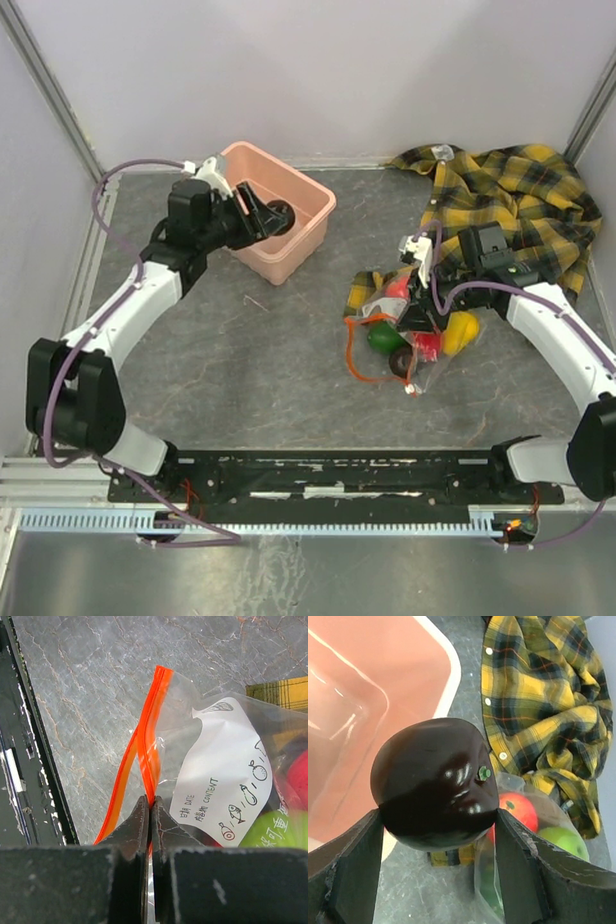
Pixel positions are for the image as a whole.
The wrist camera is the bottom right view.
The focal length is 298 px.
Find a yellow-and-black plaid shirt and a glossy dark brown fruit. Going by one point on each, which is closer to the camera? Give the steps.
Yellow-and-black plaid shirt: at (537, 693), depth ≈ 53.0 cm
Glossy dark brown fruit: at (435, 784), depth ≈ 12.3 cm
Comparison: 12.3 < 53.0
Closer: glossy dark brown fruit
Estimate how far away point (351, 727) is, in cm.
34.8
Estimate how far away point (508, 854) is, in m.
0.114
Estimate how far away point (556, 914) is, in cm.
6.7
